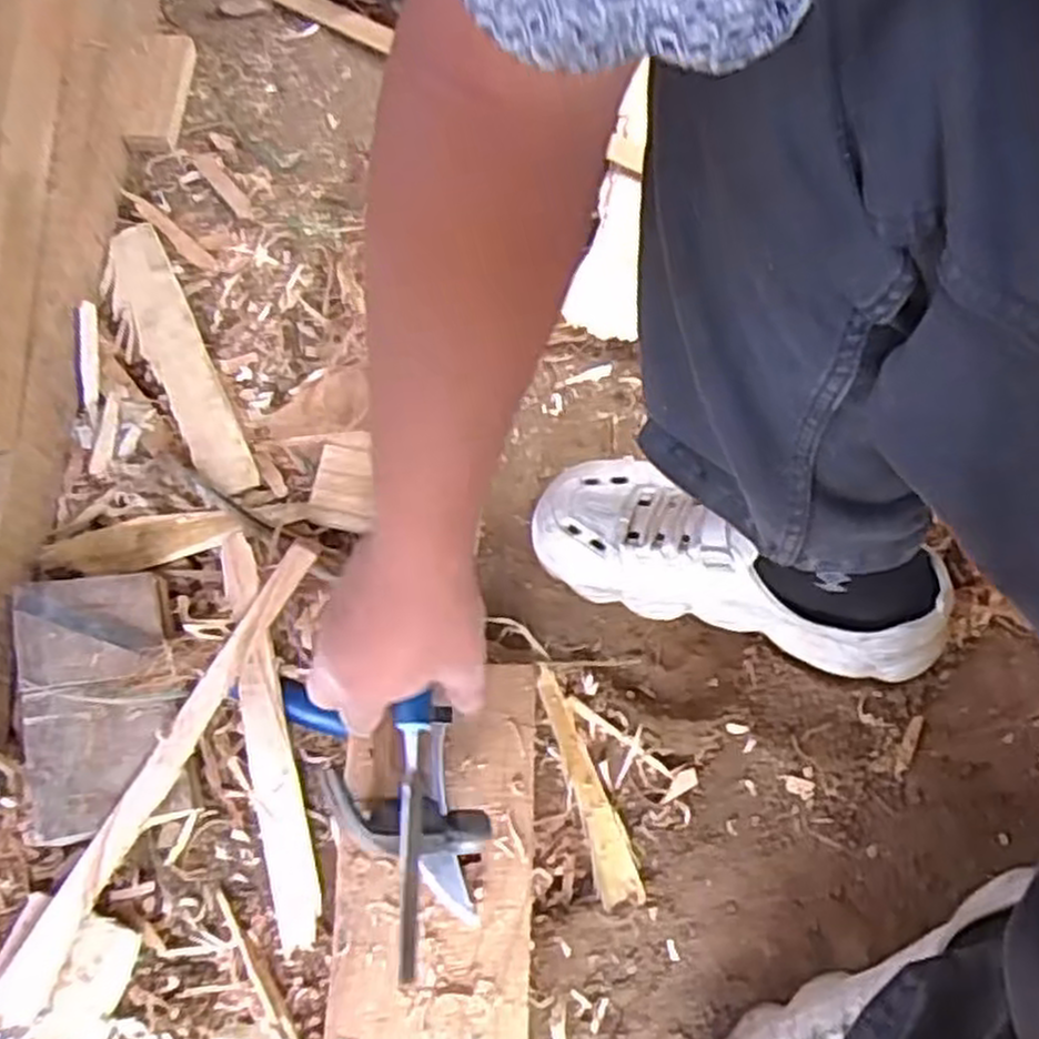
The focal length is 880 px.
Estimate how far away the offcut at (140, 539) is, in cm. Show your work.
Edge pixels: (43, 571), (236, 517)
Physical span: about 14.3 cm
Span in the image = sqrt((236 - 43)^2 + (571 - 517)^2) = 200 px
Distance = focal length * physical span / span in the image = 880 * 14.3 / 200 = 62.9 cm
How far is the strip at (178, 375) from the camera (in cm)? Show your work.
Edge pixels: (120, 232), (240, 493)
Physical span: about 22.7 cm
Span in the image = sqrt((240 - 120)^2 + (493 - 232)^2) = 287 px
Distance = focal length * physical span / span in the image = 880 * 22.7 / 287 = 69.6 cm
